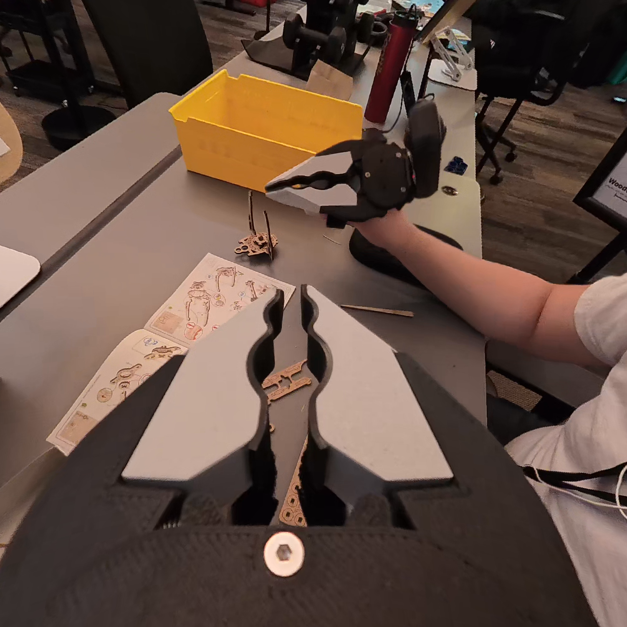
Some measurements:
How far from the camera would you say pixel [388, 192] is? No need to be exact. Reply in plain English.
Roughly 15 inches from the viewpoint.
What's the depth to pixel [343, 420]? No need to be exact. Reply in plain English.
3 inches.
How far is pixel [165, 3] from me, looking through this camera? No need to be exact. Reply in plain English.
36 inches, roughly.
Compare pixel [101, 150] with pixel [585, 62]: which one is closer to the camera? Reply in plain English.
Pixel [101, 150], by the look of it.
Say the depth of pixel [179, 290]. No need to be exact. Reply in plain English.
It's about 17 inches away.
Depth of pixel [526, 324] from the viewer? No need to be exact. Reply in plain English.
18 inches.
